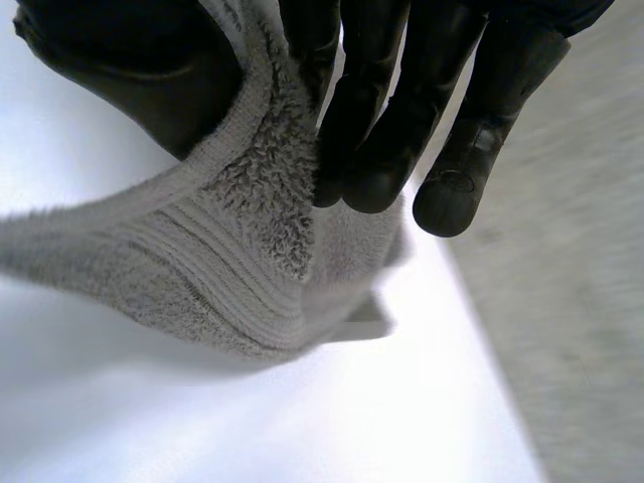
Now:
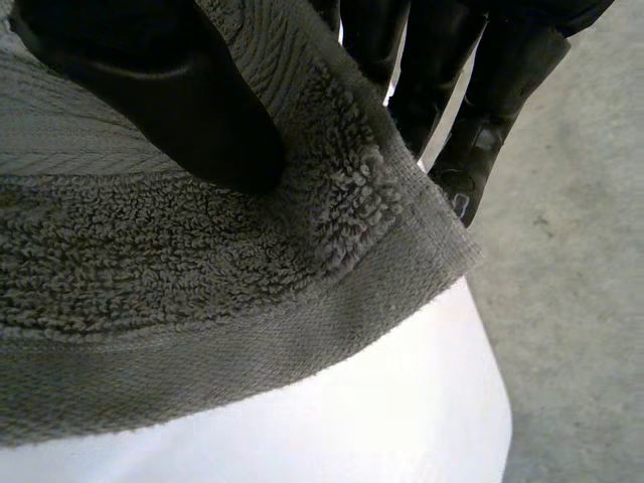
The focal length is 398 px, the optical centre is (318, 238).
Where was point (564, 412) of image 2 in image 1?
out of view
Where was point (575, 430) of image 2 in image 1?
out of view
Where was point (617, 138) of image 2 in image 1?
[627, 298]
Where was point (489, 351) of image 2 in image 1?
[535, 465]
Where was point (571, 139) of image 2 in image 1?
[589, 294]
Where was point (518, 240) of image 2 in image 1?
[553, 371]
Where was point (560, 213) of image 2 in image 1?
[587, 352]
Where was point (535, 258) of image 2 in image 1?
[569, 387]
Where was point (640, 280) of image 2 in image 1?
out of view
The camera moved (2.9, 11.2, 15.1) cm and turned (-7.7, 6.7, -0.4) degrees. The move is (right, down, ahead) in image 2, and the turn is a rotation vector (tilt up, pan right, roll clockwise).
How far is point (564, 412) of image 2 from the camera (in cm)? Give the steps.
Match in image 1: out of view, so can't triangulate
Depth: about 49.4 cm
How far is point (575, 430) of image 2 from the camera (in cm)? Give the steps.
Match in image 1: out of view, so can't triangulate
Depth: about 49.1 cm
